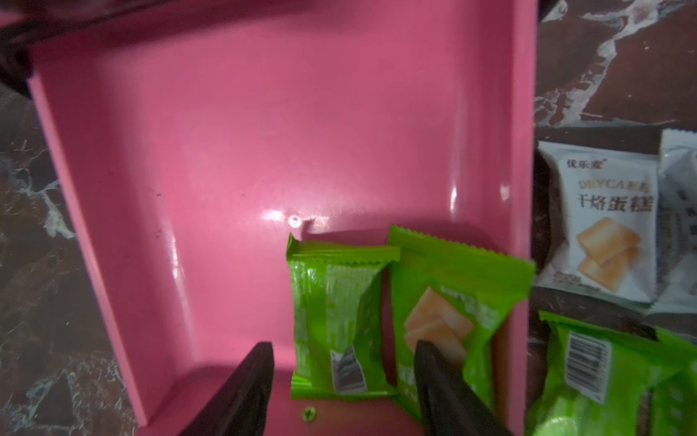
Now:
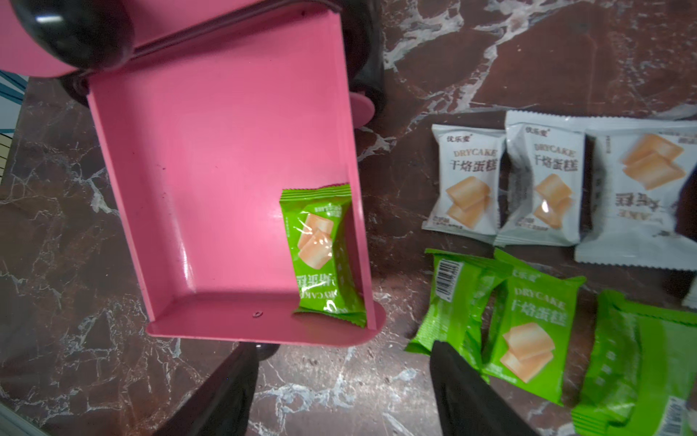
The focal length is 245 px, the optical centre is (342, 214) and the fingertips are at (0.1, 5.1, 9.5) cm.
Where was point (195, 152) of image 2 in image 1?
[209, 171]
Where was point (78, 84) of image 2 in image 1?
[9, 59]
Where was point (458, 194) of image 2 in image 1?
[592, 243]
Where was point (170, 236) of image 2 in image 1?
[169, 293]
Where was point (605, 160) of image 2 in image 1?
out of view
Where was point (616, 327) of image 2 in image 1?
out of view
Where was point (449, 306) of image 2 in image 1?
[601, 409]
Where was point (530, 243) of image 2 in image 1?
[691, 312]
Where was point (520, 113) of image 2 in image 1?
[681, 133]
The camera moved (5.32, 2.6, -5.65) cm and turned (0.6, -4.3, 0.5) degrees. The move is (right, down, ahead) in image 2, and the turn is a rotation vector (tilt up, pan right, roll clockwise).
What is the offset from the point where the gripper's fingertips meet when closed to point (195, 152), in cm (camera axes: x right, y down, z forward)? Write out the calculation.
Same point in image 1: (209, 171)
Lens distortion: small
With the camera's turn undone = (209, 171) rotated by (-0.6, 4.3, -0.5) degrees = (232, 176)
Disparity in x = 232 − 195 = 37 px
Pixels from centre = 232 − 342 = -110 px
Depth = (focal length × move right − pixels from centre × move ahead) / disparity = (245 × 5.32 − (-110) × (-5.65)) / 37 = (1303.4 − 621.5) / 37 = 681.9 / 37 = 18.4 cm
Right of the camera ≈ -11.1 cm
Down from the camera ≈ -4.4 cm
Offset = (right, down, depth) − fingertips = (-11.1, -4.4, 18.4) − (0.1, 5.1, 9.5) = (-11.2, -9.5, 8.9) cm
Between the fingers? no
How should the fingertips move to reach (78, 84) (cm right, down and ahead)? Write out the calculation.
Same point in image 1: (9, 59)
Lens distortion: small
With the camera's turn undone = (9, 59) rotated by (-0.6, 4.3, -0.5) degrees = (57, 79)
Disparity in x = 57 − 78 = -21 px
Pixels from centre = 57 − 342 = -285 px
Depth = (focal length × move right − pixels from centre × move ahead) / disparity = (245 × 5.32 − (-285) × (-5.65)) / (-21) = (1303.4 − 1610.25) / (-21) = -306.85 / (-21) = 14.6 cm
Right of the camera ≈ -15.8 cm
Down from the camera ≈ -7.3 cm
Offset = (right, down, depth) − fingertips = (-15.8, -7.3, 14.6) − (0.1, 5.1, 9.5) = (-15.9, -12.4, 5.1) cm
Between the fingers? no
